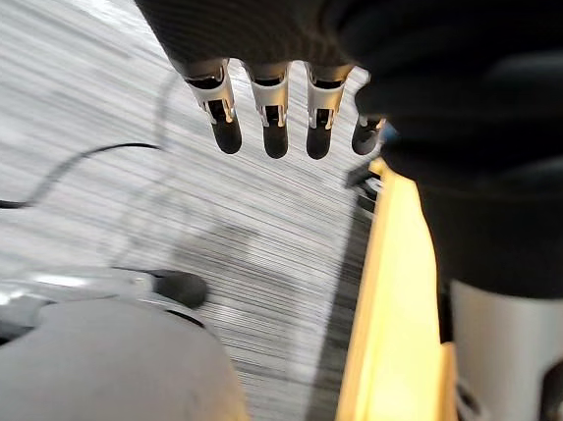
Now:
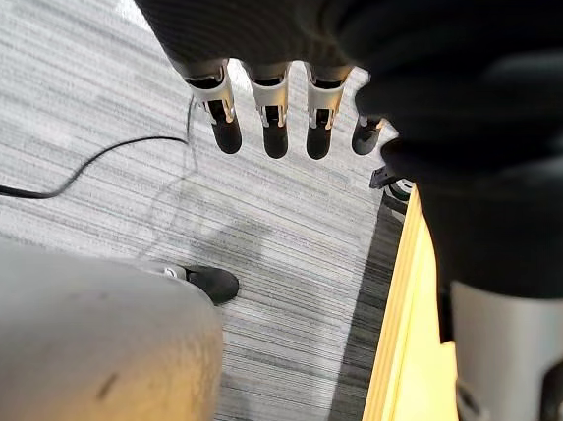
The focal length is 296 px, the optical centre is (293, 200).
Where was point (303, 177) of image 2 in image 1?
[275, 177]
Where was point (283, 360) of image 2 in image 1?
[256, 367]
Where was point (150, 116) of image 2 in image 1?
[111, 112]
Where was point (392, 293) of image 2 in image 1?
[365, 294]
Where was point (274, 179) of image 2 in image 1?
[247, 180]
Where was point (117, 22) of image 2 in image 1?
[72, 12]
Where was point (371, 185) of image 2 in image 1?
[344, 186]
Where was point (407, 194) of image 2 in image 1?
[376, 194]
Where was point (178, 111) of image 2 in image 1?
[142, 108]
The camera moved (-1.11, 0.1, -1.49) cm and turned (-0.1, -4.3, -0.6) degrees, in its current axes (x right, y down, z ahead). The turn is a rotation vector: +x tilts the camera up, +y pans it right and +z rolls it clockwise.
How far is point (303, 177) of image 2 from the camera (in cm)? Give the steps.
In image 1: (275, 177)
Lens distortion: small
With the camera's turn undone = (275, 177) rotated by (0.1, 4.3, 0.6) degrees = (297, 176)
Shift in x = 297 - 303 = -6 px, too small to triangulate
Depth by eye ≈ 69.6 cm
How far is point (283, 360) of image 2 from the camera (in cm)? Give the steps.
In image 1: (256, 367)
Lens distortion: small
With the camera's turn undone = (256, 367) rotated by (0.1, 4.3, 0.6) degrees = (277, 365)
Shift in x = 277 - 283 = -6 px, too small to triangulate
Depth by eye ≈ 59.5 cm
